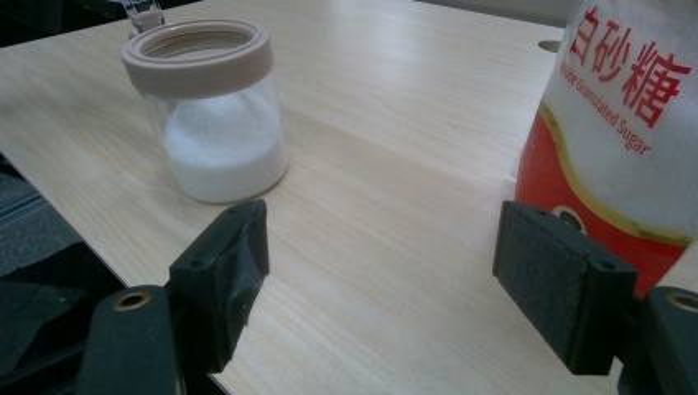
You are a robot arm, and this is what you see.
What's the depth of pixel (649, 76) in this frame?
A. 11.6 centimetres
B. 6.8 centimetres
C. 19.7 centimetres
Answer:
A
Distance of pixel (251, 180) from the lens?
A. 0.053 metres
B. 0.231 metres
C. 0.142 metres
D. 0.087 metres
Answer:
B
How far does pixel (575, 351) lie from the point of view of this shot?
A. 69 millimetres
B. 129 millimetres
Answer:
A
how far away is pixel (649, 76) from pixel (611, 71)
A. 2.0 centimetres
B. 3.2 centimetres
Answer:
A
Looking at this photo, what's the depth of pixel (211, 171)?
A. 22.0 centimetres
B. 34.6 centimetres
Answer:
A
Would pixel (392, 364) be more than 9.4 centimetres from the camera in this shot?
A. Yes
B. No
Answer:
A
